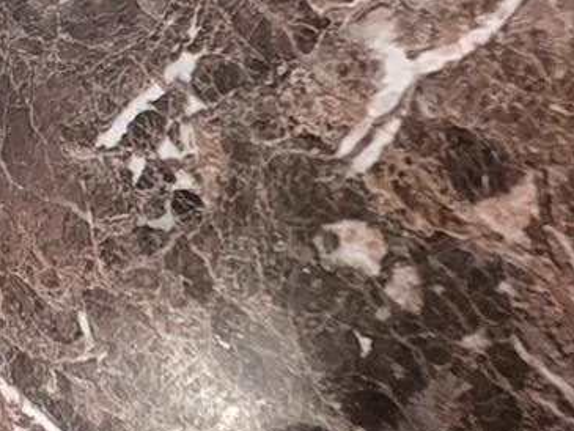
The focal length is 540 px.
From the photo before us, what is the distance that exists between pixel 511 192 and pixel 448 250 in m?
0.019

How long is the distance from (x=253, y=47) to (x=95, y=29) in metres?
0.056

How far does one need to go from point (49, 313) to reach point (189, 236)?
0.185 ft

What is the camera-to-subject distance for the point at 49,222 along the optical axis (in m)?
0.154

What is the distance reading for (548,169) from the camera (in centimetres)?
10.8

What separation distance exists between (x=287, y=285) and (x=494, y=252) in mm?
49

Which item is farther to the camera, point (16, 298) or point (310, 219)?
point (16, 298)

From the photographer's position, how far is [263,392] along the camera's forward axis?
12.8 cm

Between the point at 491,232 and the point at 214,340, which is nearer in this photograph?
the point at 491,232

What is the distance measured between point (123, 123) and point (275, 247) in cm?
5.8

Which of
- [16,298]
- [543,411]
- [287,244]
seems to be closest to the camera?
[543,411]

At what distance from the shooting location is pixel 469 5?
0.115 m

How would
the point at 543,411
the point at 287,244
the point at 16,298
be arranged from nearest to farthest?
the point at 543,411
the point at 287,244
the point at 16,298

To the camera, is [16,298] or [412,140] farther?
[16,298]

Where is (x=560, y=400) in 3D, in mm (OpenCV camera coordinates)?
(60, 41, 104)

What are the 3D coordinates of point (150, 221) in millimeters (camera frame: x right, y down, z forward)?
(-37, 1, 141)

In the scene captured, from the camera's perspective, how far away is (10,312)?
15.9cm

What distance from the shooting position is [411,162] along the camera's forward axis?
4.66 inches

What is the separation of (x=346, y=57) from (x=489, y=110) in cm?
3.6

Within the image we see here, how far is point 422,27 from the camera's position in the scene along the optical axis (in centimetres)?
11.9

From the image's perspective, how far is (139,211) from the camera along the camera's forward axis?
0.143 m

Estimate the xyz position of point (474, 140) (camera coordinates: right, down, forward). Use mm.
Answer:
(41, -17, 114)

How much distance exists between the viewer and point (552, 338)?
10.5cm
